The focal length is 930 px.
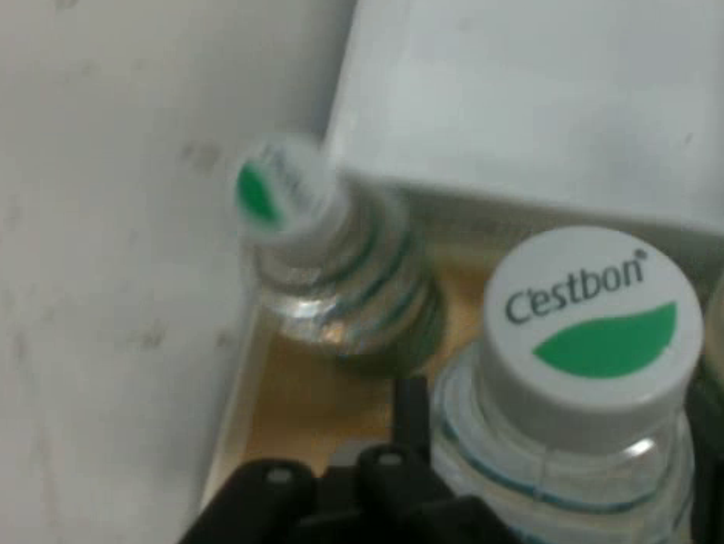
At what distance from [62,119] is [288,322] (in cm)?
23.8

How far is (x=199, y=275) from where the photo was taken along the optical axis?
447 mm

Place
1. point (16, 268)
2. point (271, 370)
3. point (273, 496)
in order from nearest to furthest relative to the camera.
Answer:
point (273, 496) → point (271, 370) → point (16, 268)

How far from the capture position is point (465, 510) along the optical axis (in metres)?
0.114

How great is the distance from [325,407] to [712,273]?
0.173m

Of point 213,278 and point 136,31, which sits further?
point 136,31

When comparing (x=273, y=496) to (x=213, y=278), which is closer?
(x=273, y=496)

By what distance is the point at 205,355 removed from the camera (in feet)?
1.433

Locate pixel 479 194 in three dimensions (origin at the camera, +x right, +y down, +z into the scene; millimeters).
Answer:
(45, -29, 351)

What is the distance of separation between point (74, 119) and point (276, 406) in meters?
0.185

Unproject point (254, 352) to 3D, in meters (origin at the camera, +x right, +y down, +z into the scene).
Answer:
(-0.048, 0.036, 0.424)

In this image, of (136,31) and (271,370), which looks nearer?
(271,370)

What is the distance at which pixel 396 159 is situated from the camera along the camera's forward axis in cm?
44.3

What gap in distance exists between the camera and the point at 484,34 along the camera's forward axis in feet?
1.481

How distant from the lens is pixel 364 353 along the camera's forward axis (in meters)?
0.333

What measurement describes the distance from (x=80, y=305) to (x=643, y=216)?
10.47 inches

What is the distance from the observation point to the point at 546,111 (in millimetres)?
436

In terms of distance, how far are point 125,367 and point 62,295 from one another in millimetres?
50

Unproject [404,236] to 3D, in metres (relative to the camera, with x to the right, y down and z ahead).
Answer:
(0.013, -0.011, 0.290)

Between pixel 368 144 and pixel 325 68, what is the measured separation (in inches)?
2.23

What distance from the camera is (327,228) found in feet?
0.807

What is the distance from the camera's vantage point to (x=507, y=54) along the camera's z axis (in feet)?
1.466

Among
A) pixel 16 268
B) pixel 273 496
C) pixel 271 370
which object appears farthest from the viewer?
pixel 16 268
